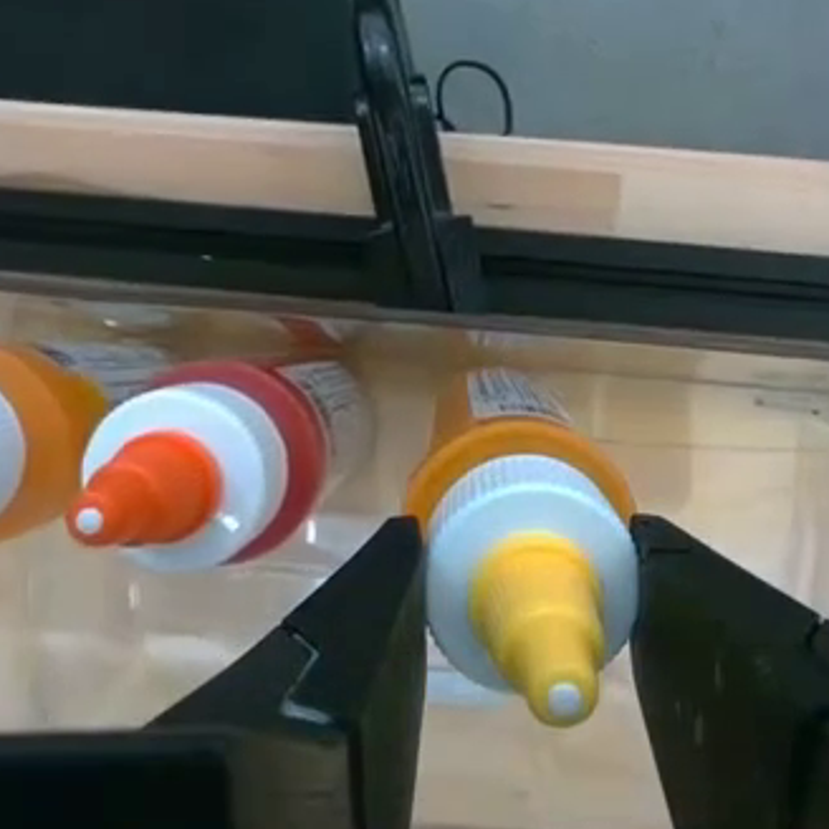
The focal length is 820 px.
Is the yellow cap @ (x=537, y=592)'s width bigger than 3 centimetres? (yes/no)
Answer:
no
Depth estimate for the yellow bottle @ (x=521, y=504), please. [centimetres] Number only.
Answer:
10
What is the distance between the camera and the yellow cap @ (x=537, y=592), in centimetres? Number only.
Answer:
9
